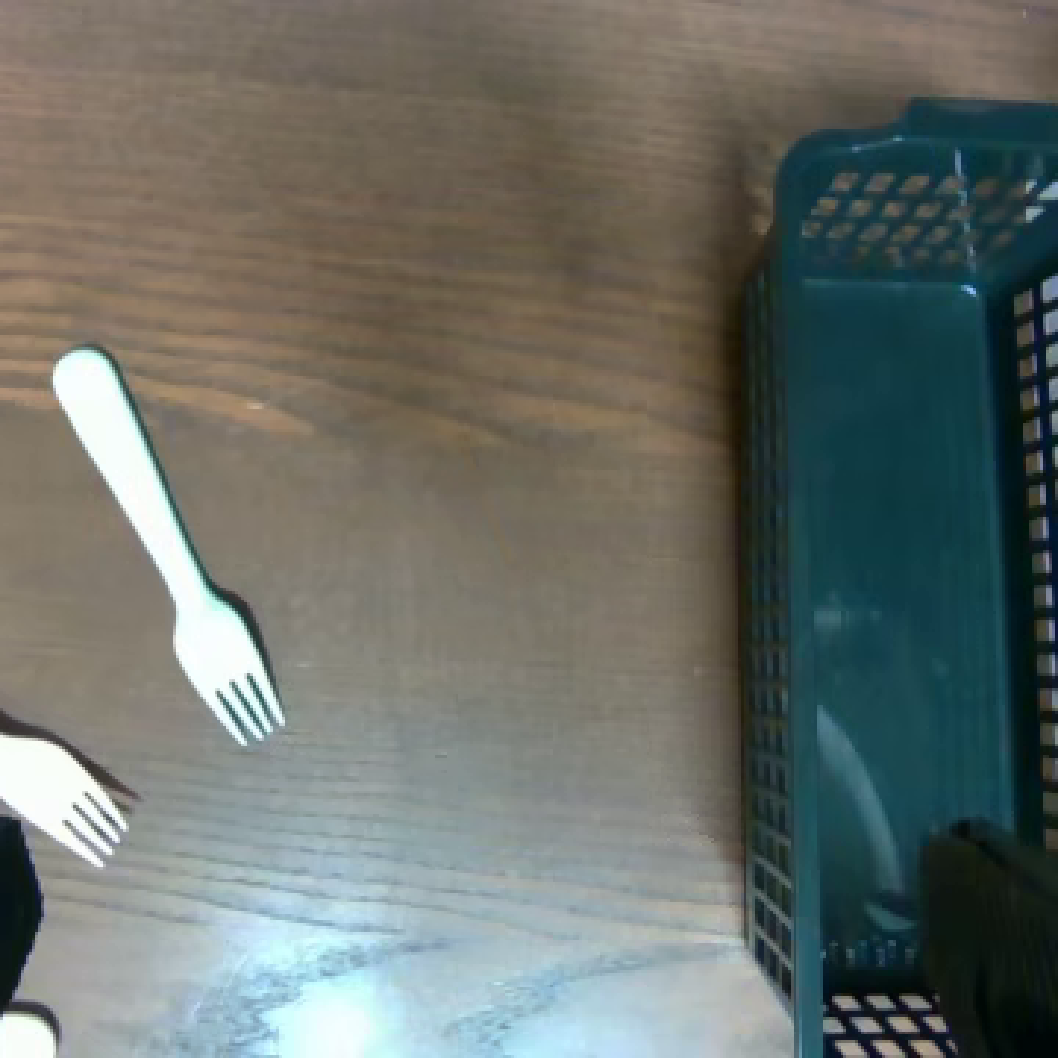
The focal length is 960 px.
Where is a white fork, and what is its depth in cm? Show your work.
Position in the image: (213, 642)
Edge pixels: (67, 353), (261, 739)
Size in pixels = √((261 − 67)² + (739 − 353)²) = 432 px
Real size ≈ 16.2 cm
Distance = focal length × real size ÷ size in pixels = 960 × 16.2 ÷ 432 = 36.0 cm
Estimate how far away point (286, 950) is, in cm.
34.1
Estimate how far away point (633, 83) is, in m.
0.385
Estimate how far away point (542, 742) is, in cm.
35.3
